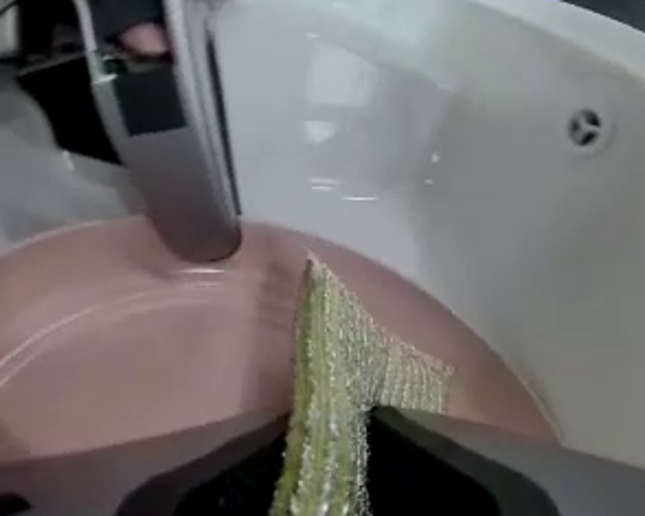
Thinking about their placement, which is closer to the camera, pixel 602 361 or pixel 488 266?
pixel 602 361

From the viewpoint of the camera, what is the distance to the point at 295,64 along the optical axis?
0.182 m

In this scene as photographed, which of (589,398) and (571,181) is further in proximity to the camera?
(571,181)

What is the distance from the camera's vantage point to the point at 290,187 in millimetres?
210

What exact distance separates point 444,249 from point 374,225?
0.047m

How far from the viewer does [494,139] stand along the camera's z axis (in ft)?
0.559

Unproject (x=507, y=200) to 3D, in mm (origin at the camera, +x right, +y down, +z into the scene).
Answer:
(98, -30, 158)

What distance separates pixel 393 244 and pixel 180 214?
5.20 inches

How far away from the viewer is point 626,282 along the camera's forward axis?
0.316 ft

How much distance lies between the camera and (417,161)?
0.219m

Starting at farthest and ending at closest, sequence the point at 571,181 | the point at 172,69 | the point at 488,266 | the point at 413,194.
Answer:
the point at 413,194
the point at 488,266
the point at 571,181
the point at 172,69

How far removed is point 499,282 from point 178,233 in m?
0.149

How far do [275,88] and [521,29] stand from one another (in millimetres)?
154

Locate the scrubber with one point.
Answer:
[334,424]

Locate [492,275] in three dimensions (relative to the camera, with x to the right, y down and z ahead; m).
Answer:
(0.089, 0.009, 0.160)

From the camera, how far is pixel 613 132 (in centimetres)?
10.5

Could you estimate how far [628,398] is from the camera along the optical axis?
0.284 feet

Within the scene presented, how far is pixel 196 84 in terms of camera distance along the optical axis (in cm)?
8.5
